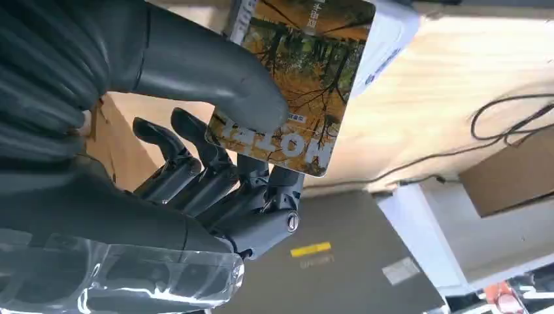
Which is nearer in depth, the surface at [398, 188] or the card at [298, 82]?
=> card at [298, 82]
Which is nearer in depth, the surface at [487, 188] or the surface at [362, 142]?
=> surface at [362, 142]
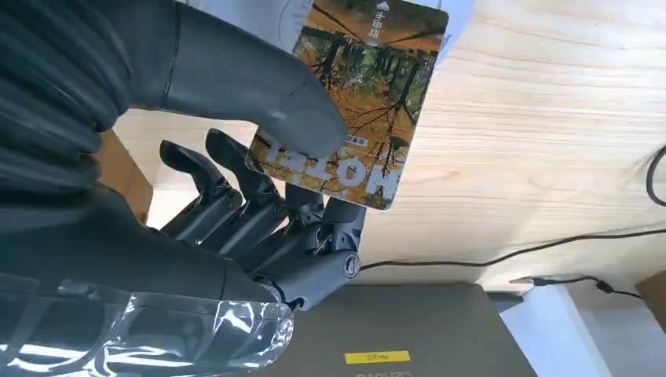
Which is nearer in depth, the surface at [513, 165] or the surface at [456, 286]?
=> surface at [513, 165]
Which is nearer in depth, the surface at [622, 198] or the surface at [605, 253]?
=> surface at [622, 198]
